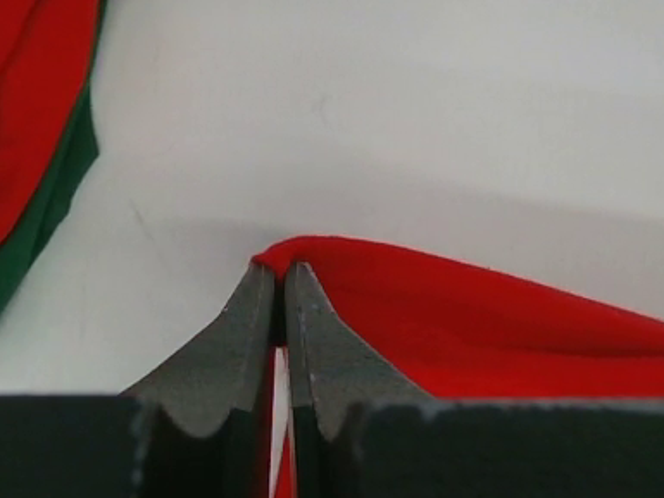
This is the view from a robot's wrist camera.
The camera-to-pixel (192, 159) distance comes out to 0.292 metres.
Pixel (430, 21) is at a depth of 0.300 metres.
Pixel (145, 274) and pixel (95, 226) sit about 0.032 metres from each other.
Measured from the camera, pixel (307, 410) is 0.073 metres away.
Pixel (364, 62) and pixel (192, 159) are 0.088 metres apart.
